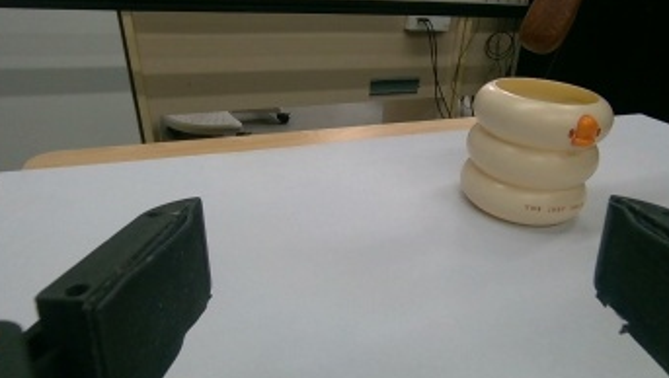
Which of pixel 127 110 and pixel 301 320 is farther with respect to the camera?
pixel 127 110

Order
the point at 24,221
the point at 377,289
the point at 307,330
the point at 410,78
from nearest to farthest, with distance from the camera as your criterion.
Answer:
the point at 307,330 → the point at 377,289 → the point at 24,221 → the point at 410,78

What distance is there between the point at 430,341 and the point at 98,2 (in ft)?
3.31

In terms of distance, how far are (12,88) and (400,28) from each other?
1198mm

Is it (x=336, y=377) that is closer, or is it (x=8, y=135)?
(x=336, y=377)

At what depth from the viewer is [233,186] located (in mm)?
374

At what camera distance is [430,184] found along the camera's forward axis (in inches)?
15.40

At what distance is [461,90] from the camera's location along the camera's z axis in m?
1.70

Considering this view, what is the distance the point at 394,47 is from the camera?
5.068 feet

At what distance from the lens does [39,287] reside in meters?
0.26

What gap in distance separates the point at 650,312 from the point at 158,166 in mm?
396

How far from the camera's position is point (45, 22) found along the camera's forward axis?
1.15 m

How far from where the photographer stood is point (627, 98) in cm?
106.5

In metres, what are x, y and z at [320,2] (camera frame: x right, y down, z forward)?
(-0.034, -0.481, 1.094)

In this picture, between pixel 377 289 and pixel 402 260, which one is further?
pixel 402 260

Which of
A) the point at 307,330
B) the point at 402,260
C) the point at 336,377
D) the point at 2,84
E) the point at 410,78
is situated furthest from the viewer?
the point at 410,78

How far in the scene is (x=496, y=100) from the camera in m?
0.31

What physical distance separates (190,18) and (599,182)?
4.027 ft

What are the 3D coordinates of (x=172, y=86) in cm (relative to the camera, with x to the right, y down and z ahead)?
(-51.2, -32.6, 137.0)

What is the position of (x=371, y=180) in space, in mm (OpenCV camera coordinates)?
(35, -8, 395)

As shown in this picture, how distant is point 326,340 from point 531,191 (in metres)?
0.19

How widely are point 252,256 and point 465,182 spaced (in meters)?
0.19

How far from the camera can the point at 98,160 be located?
1.485ft
